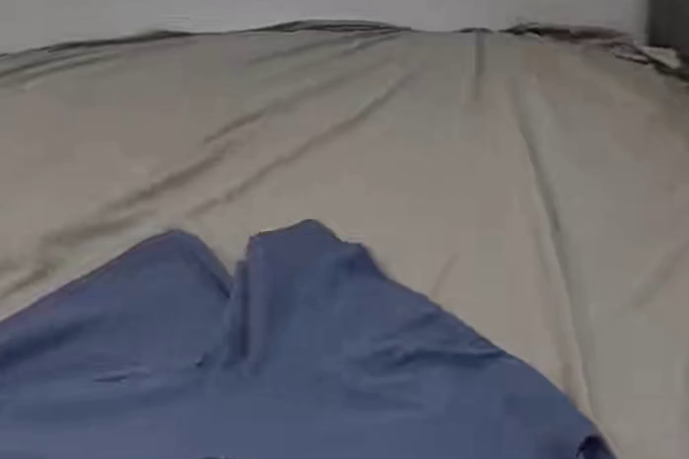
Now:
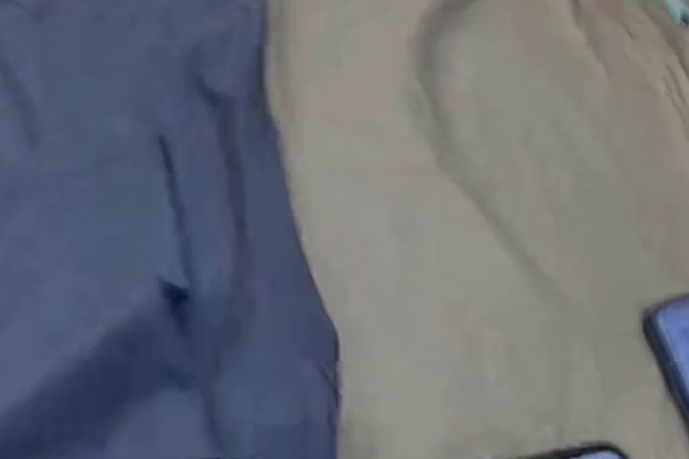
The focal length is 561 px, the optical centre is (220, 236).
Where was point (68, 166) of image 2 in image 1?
out of view
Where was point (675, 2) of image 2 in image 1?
out of view
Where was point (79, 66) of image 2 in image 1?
[430, 390]
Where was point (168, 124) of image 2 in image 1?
out of view
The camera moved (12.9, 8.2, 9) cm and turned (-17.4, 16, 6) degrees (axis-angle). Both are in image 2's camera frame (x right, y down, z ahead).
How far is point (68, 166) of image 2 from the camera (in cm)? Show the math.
Match in image 1: out of view, so can't triangulate
Depth by eye: about 27.3 cm
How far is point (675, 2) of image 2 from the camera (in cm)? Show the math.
Match in image 1: out of view, so can't triangulate
Depth by eye: about 40.5 cm
